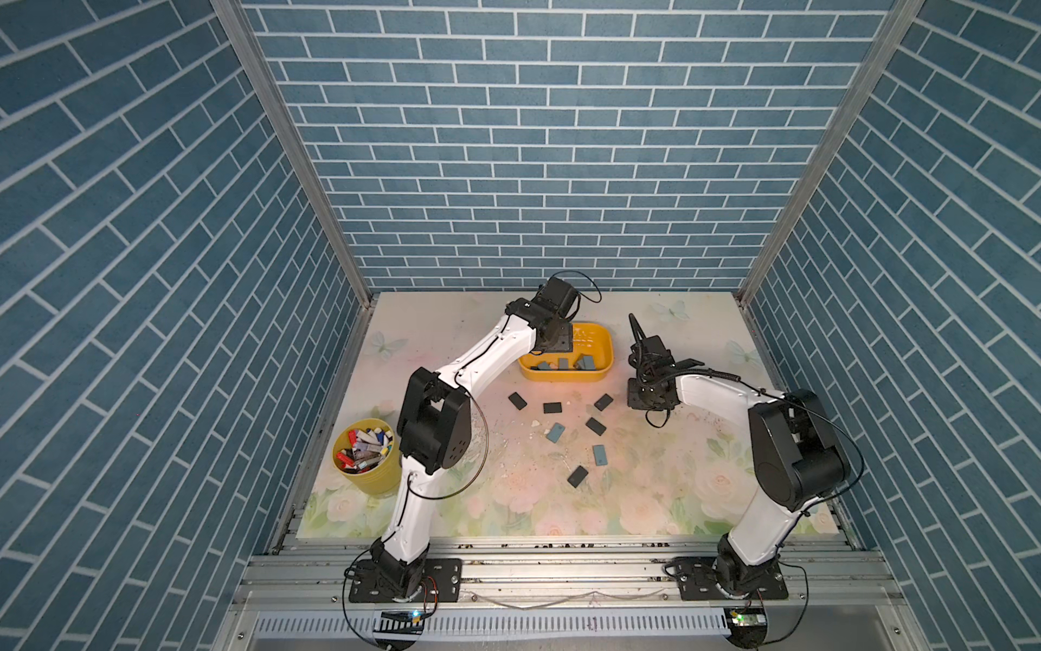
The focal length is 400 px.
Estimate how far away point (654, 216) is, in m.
1.056
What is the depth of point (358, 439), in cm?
81.1
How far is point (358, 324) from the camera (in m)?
1.226
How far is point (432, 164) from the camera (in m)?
0.943
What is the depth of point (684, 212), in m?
1.048
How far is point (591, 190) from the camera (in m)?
0.995
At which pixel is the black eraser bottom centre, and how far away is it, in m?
(574, 479), 0.874 m
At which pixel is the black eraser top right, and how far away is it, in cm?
(605, 400), 100.0 cm
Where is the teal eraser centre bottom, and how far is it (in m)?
(601, 459), 0.901 m
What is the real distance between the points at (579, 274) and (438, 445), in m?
0.415
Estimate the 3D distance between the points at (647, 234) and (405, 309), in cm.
73.3
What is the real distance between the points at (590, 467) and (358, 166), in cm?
88.4
